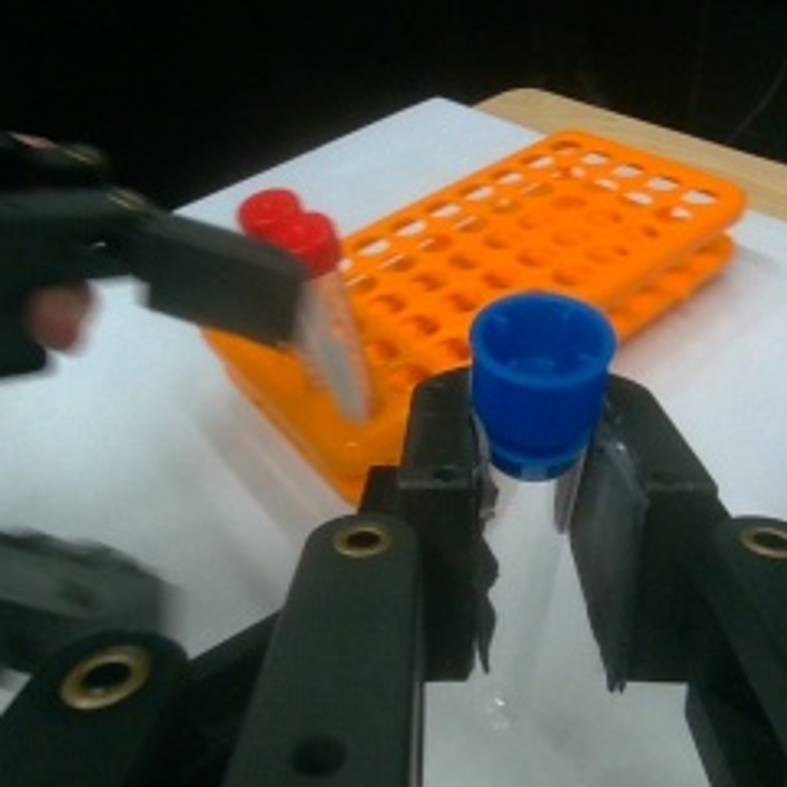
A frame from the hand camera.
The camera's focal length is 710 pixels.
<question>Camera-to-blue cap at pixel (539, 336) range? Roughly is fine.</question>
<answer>The estimated depth of the blue cap at pixel (539, 336) from the camera is 0.08 metres.</answer>
